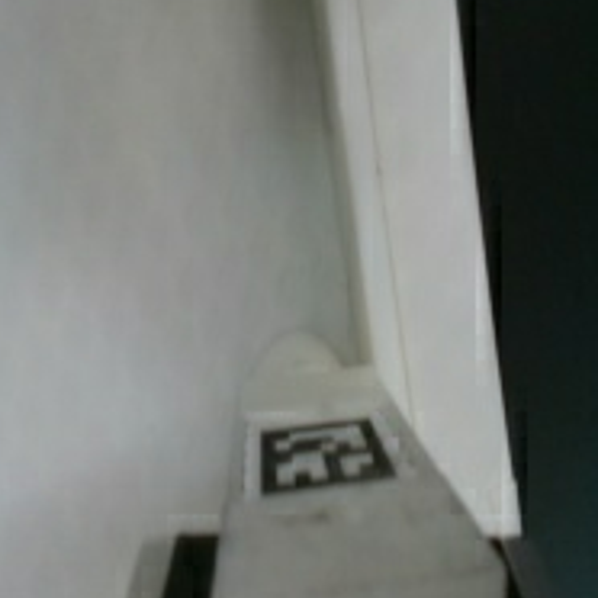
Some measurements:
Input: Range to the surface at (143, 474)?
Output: Estimated at 140 millimeters.
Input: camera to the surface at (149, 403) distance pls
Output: The camera is 139 millimeters from the surface at (149, 403).
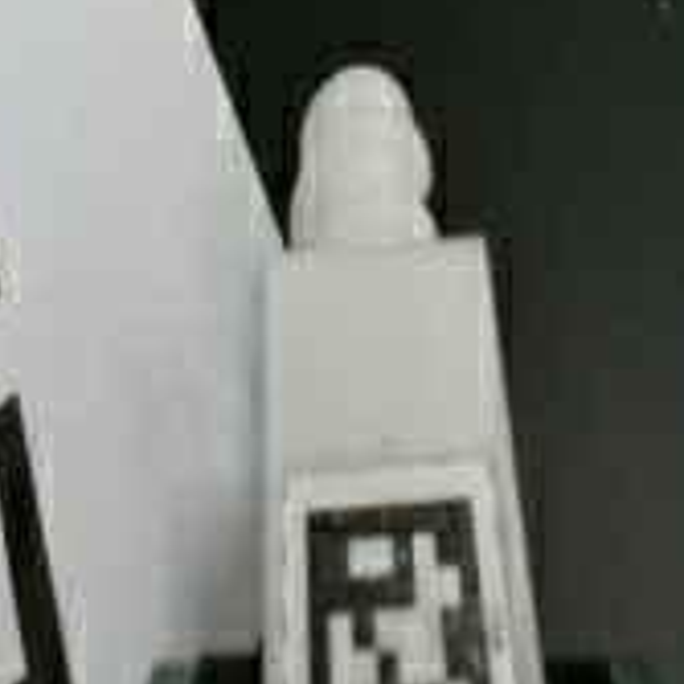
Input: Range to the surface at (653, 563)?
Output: Estimated at 104 millimeters.
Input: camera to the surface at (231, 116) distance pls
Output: The camera is 138 millimeters from the surface at (231, 116).
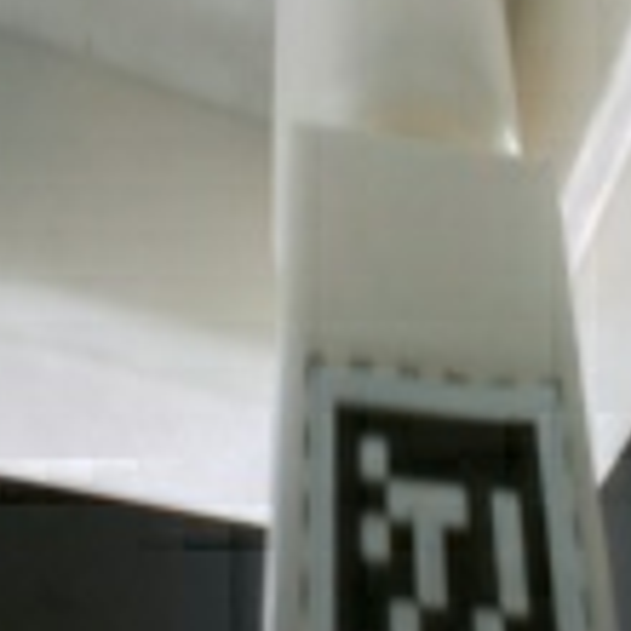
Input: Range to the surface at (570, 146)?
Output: Estimated at 116 millimeters.
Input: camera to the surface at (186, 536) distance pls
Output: The camera is 208 millimeters from the surface at (186, 536).
